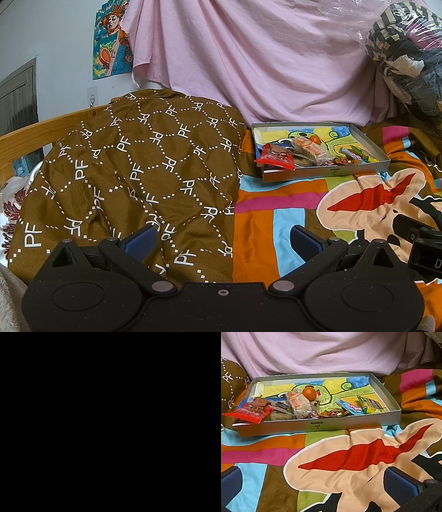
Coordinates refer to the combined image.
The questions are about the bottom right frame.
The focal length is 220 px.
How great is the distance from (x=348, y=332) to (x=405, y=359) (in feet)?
0.672

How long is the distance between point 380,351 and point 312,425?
1.252ft

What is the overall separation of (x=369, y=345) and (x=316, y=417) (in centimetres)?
35.4

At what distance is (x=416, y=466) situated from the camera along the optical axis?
32.9 centimetres

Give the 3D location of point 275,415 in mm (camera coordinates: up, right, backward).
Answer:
(13, -116, -451)

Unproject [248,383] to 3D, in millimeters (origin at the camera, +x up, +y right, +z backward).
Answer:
(113, -241, -607)

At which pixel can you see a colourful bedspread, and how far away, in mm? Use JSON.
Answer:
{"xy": [371, 458], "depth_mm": 394}

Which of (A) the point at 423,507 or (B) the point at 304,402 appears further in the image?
(B) the point at 304,402

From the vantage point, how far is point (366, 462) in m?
0.395

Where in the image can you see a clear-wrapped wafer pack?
[301, 403]

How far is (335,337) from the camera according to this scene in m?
0.632

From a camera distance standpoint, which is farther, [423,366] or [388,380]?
[423,366]

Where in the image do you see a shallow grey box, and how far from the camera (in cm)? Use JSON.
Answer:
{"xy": [320, 426], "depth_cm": 44.3}

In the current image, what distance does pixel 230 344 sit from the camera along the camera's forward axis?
59.4 centimetres

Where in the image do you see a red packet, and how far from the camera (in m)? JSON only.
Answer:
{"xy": [249, 413], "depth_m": 0.410}

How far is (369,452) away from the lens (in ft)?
1.334

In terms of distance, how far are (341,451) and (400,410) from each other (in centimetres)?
15.5

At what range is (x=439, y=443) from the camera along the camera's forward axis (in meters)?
0.341

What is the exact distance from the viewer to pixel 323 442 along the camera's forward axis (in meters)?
0.422

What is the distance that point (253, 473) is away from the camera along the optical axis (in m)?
0.359

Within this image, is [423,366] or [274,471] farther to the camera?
[423,366]
